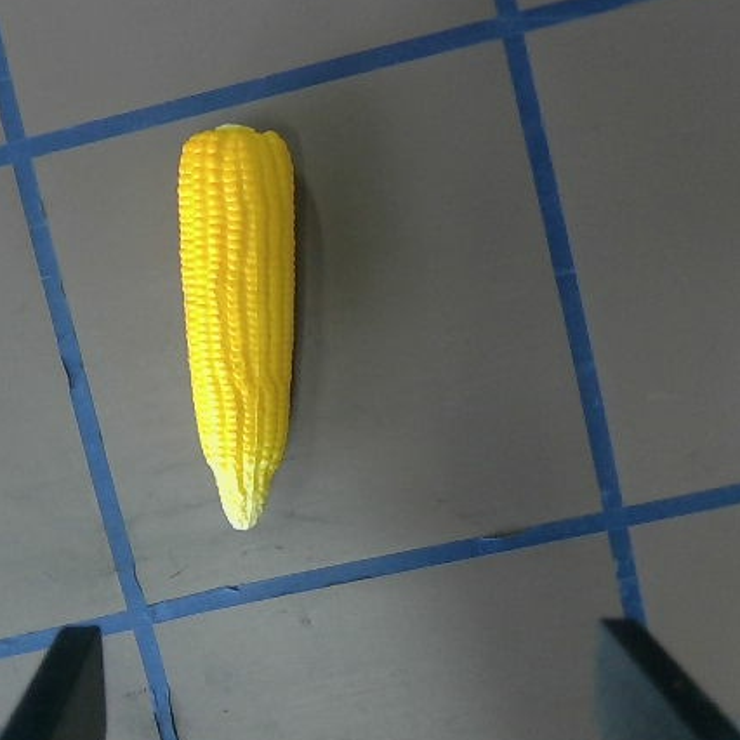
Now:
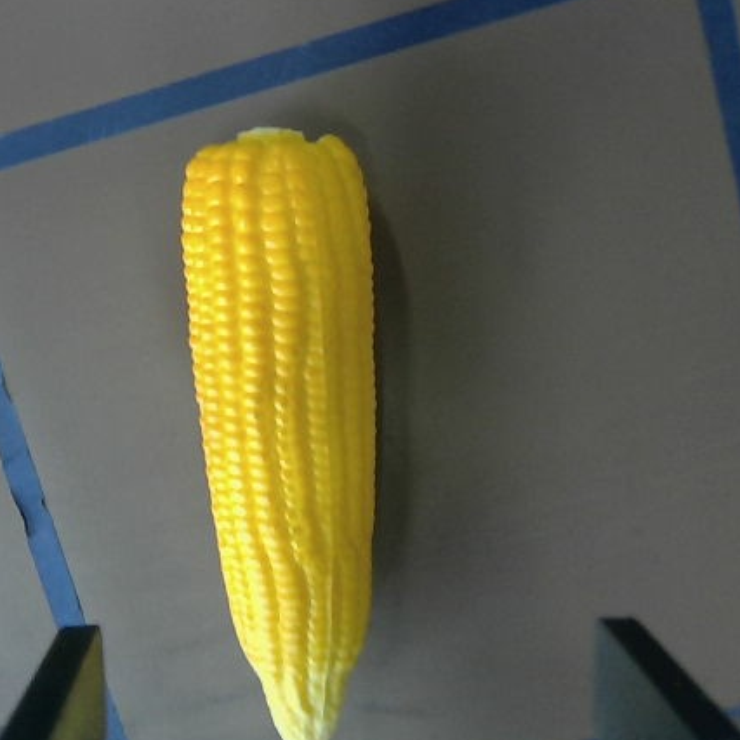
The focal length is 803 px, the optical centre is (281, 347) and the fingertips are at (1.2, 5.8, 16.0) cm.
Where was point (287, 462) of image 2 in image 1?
[232, 322]
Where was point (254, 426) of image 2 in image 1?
[214, 299]
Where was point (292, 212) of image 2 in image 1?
[241, 171]
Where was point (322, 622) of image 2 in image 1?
[251, 428]
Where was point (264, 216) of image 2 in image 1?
[225, 173]
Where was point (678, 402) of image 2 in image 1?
[497, 313]
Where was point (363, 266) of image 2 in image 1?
[286, 208]
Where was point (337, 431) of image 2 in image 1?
[264, 305]
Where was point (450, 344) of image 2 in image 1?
[348, 270]
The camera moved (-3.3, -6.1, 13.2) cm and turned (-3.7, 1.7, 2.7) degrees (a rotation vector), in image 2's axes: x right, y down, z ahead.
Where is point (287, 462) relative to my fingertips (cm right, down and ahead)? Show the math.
In image 1: (232, 322)
Lens distortion: small
With the camera's turn undone = (232, 322) rotated by (3.7, -1.7, -2.7) degrees = (205, 273)
Shift in y = 273 - 462 = -189 px
Pixels from centre = 273 - 347 = -74 px
Depth = (focal length * move down - pixels from centre * move ahead) / shift = (803 * (-6.1) - (-74) * 13.2) / (-189) = (-4898.3 - (-976.8)) / (-189) = -3921.5 / (-189) = 20.7 cm
Right of the camera = (x - centre x) * depth / focal length = (287 - 281) * 20.7 / 803 = 0.2 cm
Down from the camera = (y - centre y) * depth / focal length = (462 - 347) * 20.7 / 803 = 3.0 cm
Offset = (right, down, depth) - fingertips = (0.2, 3.0, 20.7) - (1.2, 5.8, 16.0) = (-1.0, -2.8, 4.7) cm
Is that point where the fingertips would close? no
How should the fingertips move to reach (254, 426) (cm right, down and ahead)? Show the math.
In image 1: (214, 299)
Lens distortion: small
With the camera's turn undone = (214, 299) rotated by (3.7, -1.7, -2.7) degrees = (186, 250)
Shift in y = 250 - 426 = -176 px
Pixels from centre = 250 - 347 = -97 px
Depth = (focal length * move down - pixels from centre * move ahead) / shift = (803 * (-6.1) - (-97) * 13.2) / (-176) = (-4898.3 - (-1280.4)) / (-176) = -3617.9 / (-176) = 20.6 cm
Right of the camera = (x - centre x) * depth / focal length = (254 - 281) * 20.6 / 803 = -0.7 cm
Down from the camera = (y - centre y) * depth / focal length = (426 - 347) * 20.6 / 803 = 2.0 cm
Offset = (right, down, depth) - fingertips = (-0.7, 2.0, 20.6) - (1.2, 5.8, 16.0) = (-1.9, -3.8, 4.6) cm
Is that point where the fingertips would close? no
